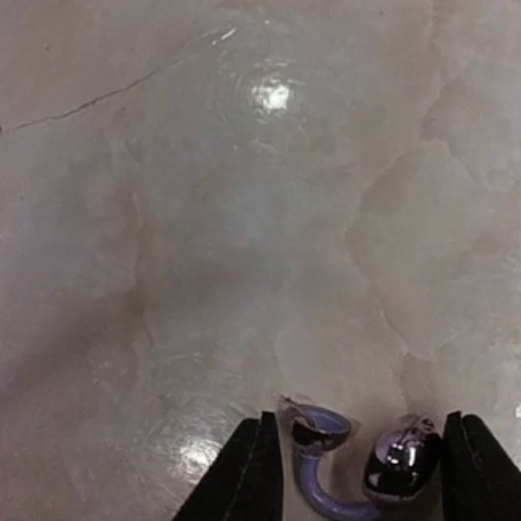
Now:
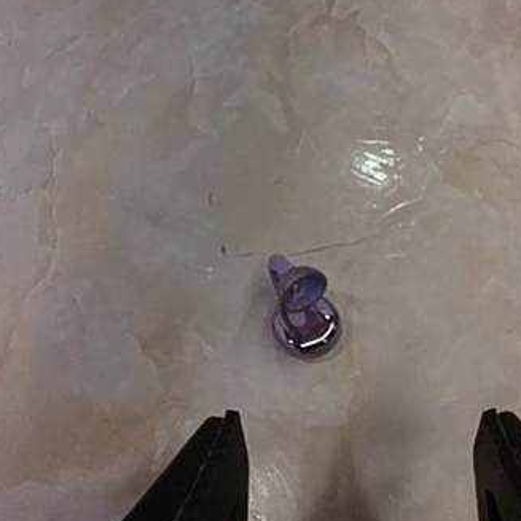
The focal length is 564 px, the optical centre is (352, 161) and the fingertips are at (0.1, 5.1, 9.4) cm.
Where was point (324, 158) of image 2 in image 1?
[95, 12]
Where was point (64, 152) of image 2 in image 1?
out of view
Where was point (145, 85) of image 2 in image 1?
out of view
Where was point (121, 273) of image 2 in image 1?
out of view
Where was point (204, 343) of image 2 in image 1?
out of view
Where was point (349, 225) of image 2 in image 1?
[123, 70]
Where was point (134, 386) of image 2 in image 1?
out of view
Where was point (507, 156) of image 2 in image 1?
out of view
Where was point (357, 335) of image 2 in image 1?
[137, 185]
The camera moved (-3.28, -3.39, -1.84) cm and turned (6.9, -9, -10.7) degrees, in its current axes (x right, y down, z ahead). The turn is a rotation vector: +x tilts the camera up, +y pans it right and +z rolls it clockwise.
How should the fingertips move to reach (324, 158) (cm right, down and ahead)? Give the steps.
In image 1: (95, 12)
Lens distortion: too large to triangulate
Depth by eye ~ 17.9 cm
Right of the camera = (x - centre x) * depth / focal length = (324 - 352) * 17.9 / 564 = -0.9 cm
Down from the camera = (y - centre y) * depth / focal length = (158 - 161) * 17.9 / 564 = -0.1 cm
Offset = (right, down, depth) - fingertips = (-0.9, -0.1, 17.9) - (0.1, 5.1, 9.4) = (-1.0, -5.2, 8.5) cm
Would closing now pinch that exact spot? no
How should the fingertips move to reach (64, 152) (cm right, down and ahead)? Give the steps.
In image 1: out of view, so can't triangulate
Depth by eye ~ 18.5 cm
Right of the camera ~ -10.4 cm
Down from the camera ~ -0.3 cm
Offset = (right, down, depth) - fingertips = (-10.4, -0.3, 18.5) - (0.1, 5.1, 9.4) = (-10.5, -5.4, 9.1) cm
Would closing now pinch that exact spot? no
